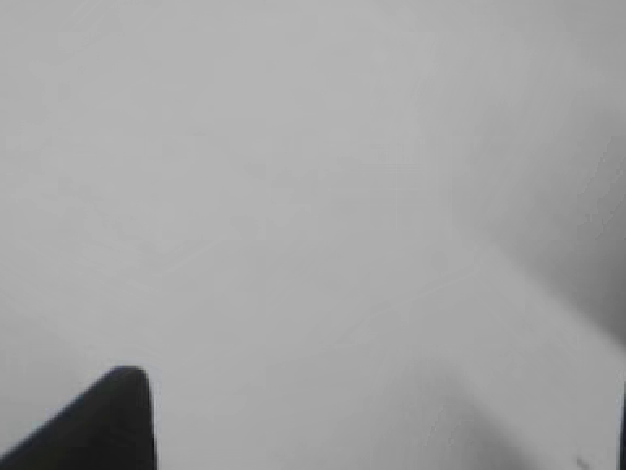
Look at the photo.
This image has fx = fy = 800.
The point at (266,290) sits 186 millimeters from the camera.
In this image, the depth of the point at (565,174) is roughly 199 millimeters.
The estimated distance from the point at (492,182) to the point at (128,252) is 91 millimeters.
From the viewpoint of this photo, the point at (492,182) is 199 millimeters away.
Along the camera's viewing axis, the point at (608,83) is 214 millimeters out.
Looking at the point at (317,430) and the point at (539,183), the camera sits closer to the point at (317,430).
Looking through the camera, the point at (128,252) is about 195 millimeters away.
